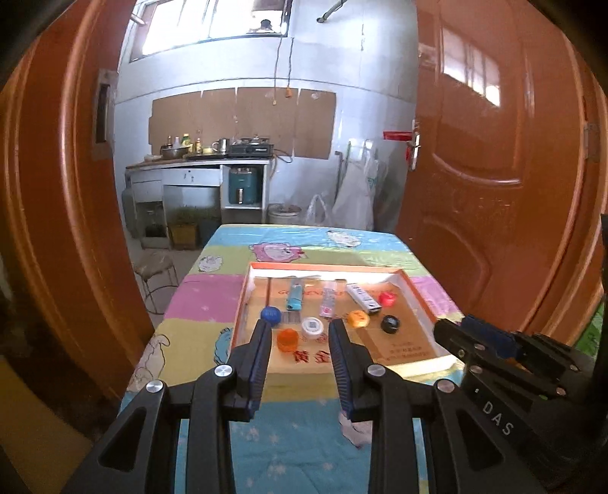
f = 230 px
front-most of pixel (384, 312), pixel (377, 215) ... pixel (384, 312)
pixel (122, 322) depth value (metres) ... 0.2
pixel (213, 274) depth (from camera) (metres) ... 0.4
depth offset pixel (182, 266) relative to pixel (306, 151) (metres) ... -0.3
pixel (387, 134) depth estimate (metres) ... 1.5
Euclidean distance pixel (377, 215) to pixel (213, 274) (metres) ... 1.5
